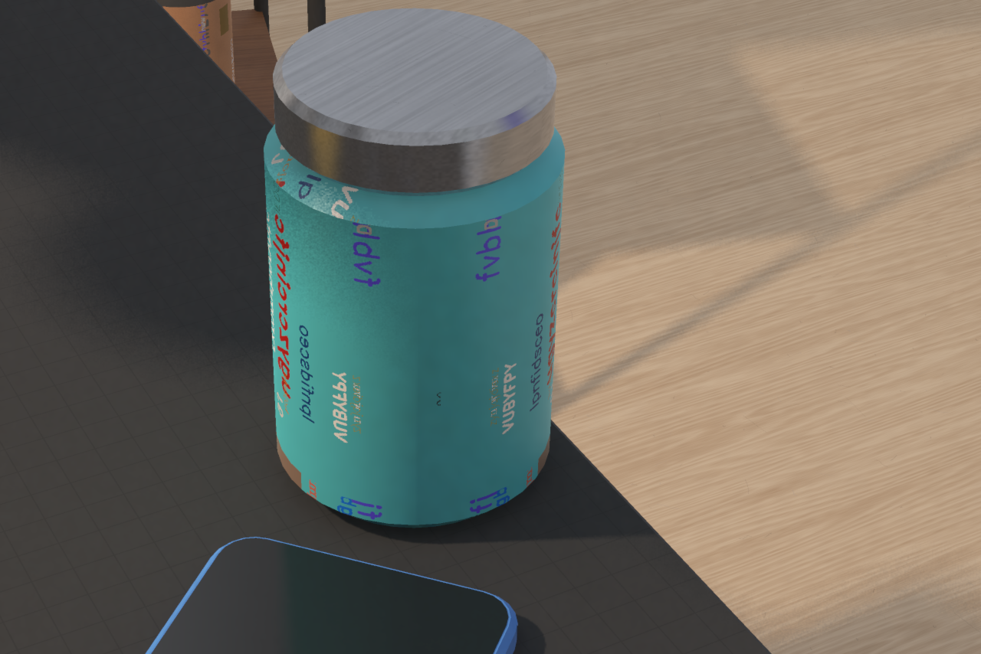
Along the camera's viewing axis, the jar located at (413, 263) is 42.0 cm out.
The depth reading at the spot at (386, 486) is 45.5 cm.
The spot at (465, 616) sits 43.3 cm from the camera.
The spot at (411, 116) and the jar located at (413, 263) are 3.1 cm apart.
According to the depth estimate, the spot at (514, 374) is 44.8 cm from the camera.
